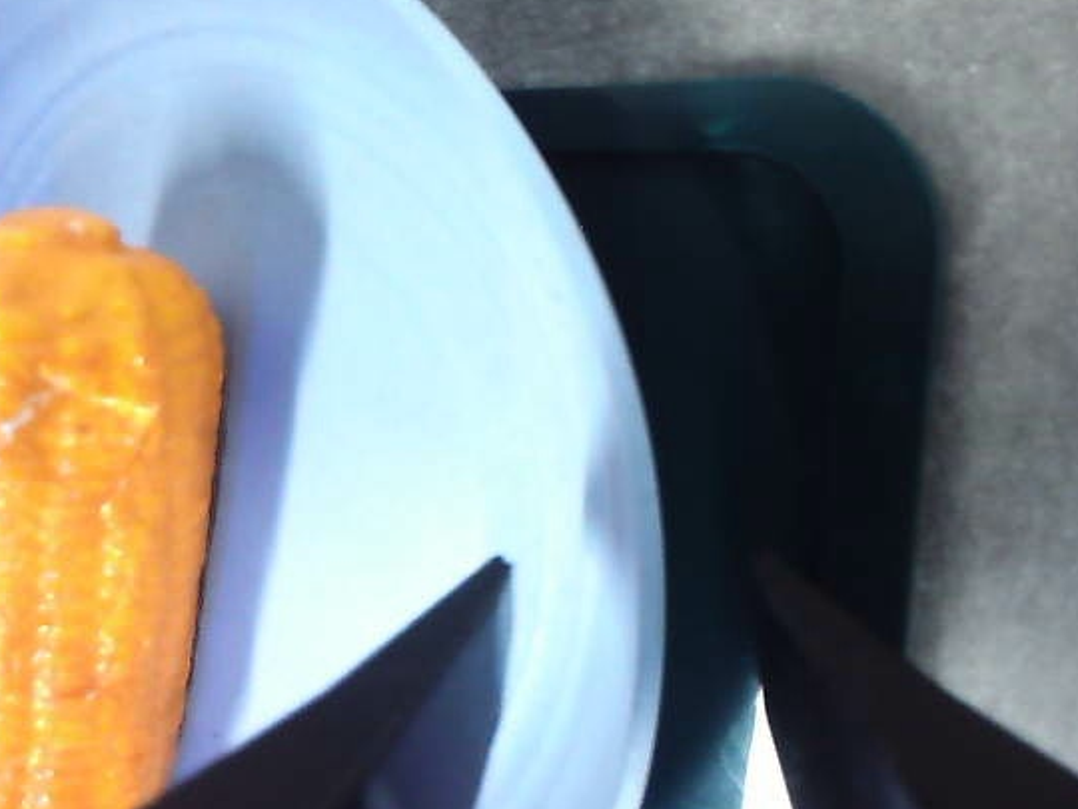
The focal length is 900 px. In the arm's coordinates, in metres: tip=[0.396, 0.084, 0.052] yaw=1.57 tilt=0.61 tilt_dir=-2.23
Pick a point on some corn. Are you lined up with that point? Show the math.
Corn: at (84, 532)
Going straight down, the gripper lands at: (636, 582)
Error right in the picture ~ -0.084 m
Error up in the picture ~ 0.002 m
Picture right, in the arm's axes = (cos(yaw), sin(yaw)) = (cos(1.57), sin(1.57)) = (0.001, 1.000)
Picture up, in the arm's axes = (-sin(yaw), cos(yaw)) = (-1.000, 0.001)
Move = error right * picture right + error up * picture up = -0.084 * (0.001, 1.000) + 0.002 * (-1.000, 0.001) = (-0.002, -0.084) m
Target = tip + move = (0.396, 0.084) + (-0.002, -0.084) = (0.394, 0.000) m
Distance to move = sqrt((-0.002)**2 + (-0.084)**2) = 0.084 m
Lined up (within 0.02 m)? 0.084 >= 0.02, so no
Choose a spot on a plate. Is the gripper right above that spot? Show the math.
Plate: at (434, 350)
Going straight down, the gripper lands at: (636, 582)
Error right in the picture ~ -0.044 m
Error up in the picture ~ 0.031 m
Picture right, in the arm's axes = (cos(yaw), sin(yaw)) = (cos(1.57), sin(1.57)) = (0.001, 1.000)
Picture up, in the arm's axes = (-sin(yaw), cos(yaw)) = (-1.000, 0.001)
Move = error right * picture right + error up * picture up = -0.044 * (0.001, 1.000) + 0.031 * (-1.000, 0.001) = (-0.031, -0.044) m
Target = tip + move = (0.396, 0.084) + (-0.031, -0.044) = (0.365, 0.040) m
Distance to move = sqrt((-0.031)**2 + (-0.044)**2) = 0.054 m
Lined up (within 0.02 m)? 0.054 >= 0.02, so no
